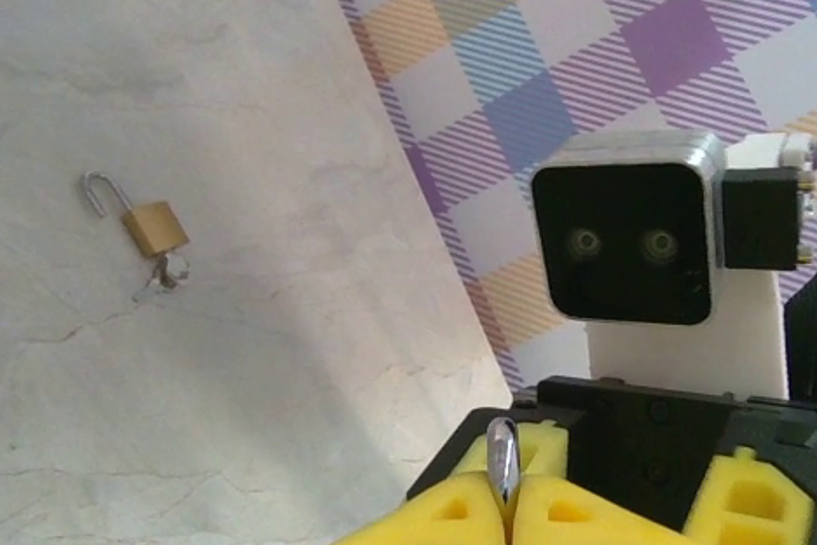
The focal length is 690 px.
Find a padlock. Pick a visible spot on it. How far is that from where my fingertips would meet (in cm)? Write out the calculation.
Where the fingertips would meet: at (509, 518), depth ≈ 9.3 cm
Padlock: at (154, 226), depth ≈ 33.4 cm
Ahead = object depth - fingertip depth = 33.4 - 9.3 = 24.1 cm
Right of the fingertips ≈ -17.2 cm
Down from the fingertips ≈ -5.1 cm
Distance = √(ahead² + right² + down²) = √(24.1² + (-17.2)² + (-5.1)²) = 30.0 cm
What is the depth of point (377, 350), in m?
0.490
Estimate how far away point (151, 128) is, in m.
0.378
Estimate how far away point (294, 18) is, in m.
0.615
